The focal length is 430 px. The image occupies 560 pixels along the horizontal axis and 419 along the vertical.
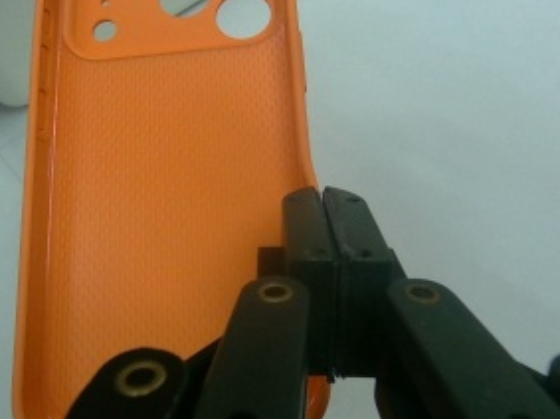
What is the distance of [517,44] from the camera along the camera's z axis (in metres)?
0.308

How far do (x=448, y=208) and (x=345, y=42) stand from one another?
0.154m

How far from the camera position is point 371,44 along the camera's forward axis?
318 millimetres

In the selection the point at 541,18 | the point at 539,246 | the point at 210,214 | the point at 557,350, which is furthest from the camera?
the point at 541,18

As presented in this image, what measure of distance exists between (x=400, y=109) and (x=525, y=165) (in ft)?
0.271

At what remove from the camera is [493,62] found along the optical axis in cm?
30.0

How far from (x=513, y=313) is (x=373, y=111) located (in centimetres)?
14.7

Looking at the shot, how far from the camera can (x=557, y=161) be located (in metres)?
0.255

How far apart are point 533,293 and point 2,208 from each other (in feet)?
1.011

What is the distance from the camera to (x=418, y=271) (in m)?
0.227

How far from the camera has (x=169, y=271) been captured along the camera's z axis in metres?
0.104

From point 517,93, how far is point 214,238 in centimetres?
26.3

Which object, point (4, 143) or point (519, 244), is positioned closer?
point (519, 244)

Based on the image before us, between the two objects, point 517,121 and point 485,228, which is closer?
point 485,228

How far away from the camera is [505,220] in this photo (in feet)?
0.781

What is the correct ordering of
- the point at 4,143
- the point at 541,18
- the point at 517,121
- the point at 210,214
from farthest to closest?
the point at 541,18, the point at 4,143, the point at 517,121, the point at 210,214

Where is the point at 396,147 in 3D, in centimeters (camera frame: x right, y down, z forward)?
(7.3, -3.9, 26.9)

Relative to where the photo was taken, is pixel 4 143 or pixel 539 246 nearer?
pixel 539 246

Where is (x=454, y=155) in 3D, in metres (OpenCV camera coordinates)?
(0.107, -0.033, 0.263)

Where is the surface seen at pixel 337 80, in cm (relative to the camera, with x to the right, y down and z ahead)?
(4.0, -9.1, 30.2)

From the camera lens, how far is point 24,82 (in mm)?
293

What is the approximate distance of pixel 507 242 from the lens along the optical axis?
231mm

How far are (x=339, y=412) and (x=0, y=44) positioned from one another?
0.289 metres
